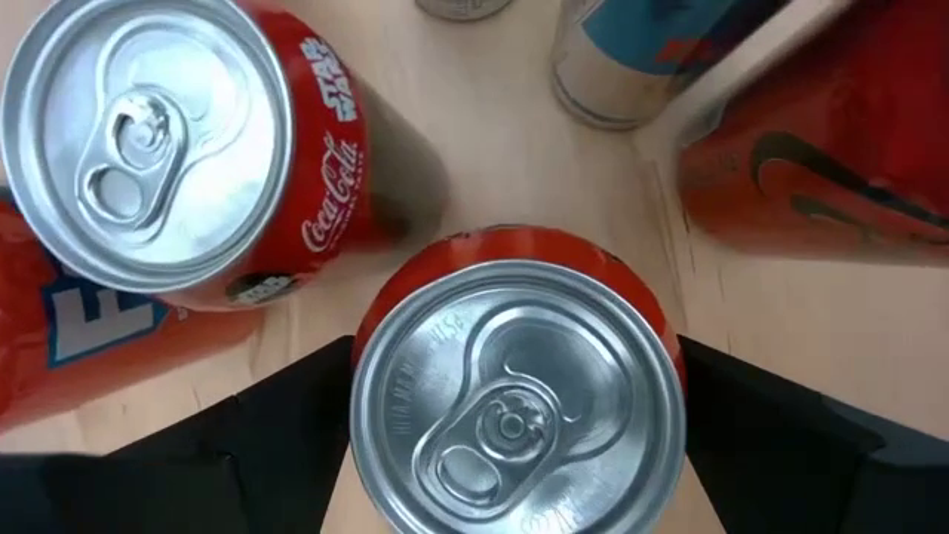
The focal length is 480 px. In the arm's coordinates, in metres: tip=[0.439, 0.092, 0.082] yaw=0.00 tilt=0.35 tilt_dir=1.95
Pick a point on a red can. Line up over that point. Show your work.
Red can: pixel (516, 399)
Where the gripper would land: (516, 351)
Offset right in the image ≈ 0.002 m
Offset up in the image ≈ -0.002 m
Image right, in the arm's axes = (cos(yaw), sin(yaw)) = (cos(0.00), sin(0.00)) = (1.000, 0.000)
Image up, in the arm's axes = (-sin(yaw), cos(yaw)) = (0.000, 1.000)
Move = offset right × image right + offset up × image up = 0.002 × (1.000, 0.000) + (-0.002) × (0.000, 1.000) = (0.002, -0.002) m
New position = tip + move = (0.439, 0.092) + (0.002, -0.002) = (0.441, 0.090) m
Length of the move = √(0.002² + (-0.002)²) = 0.003 m
Already lined up (within 0.02 m)? 0.003 < 0.02, so yes
